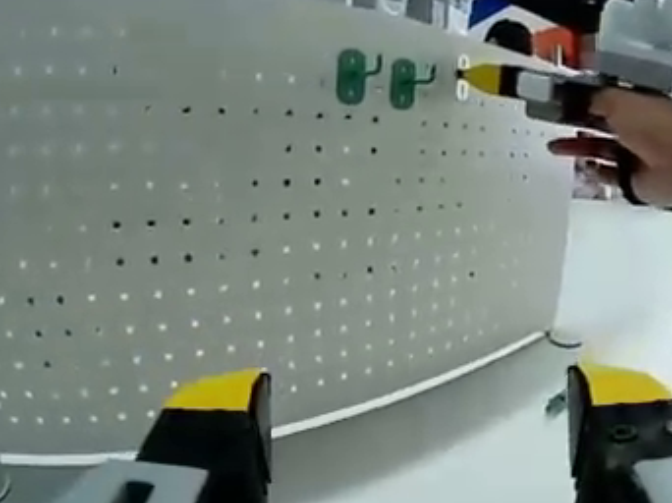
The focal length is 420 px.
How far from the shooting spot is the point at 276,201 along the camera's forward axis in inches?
12.25

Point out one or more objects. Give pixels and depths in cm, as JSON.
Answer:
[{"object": "tall white perforated mounting plate", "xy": [232, 211], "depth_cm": 29.8}, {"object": "white tabletop", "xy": [429, 486], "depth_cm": 29.7}]

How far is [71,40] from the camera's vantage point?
21.1cm

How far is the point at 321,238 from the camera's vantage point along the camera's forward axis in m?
0.337

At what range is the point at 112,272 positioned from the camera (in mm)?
268

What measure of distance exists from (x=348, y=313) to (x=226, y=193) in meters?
0.151

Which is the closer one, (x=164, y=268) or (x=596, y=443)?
(x=596, y=443)

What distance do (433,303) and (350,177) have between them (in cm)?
16.2

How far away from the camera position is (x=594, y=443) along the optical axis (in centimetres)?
7.0

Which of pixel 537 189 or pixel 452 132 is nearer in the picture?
pixel 452 132

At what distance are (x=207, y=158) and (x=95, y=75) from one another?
10.1 cm

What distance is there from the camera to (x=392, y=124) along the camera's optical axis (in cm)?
33.9

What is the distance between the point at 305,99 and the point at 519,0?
163.97 inches

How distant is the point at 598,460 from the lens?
66mm

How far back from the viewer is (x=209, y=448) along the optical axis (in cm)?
7.7

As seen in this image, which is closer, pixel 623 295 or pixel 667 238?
pixel 623 295

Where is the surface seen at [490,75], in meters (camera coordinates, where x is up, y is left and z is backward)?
(0.142, -0.124, -0.300)

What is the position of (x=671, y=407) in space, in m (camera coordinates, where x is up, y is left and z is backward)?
(-0.043, -0.076, -0.071)
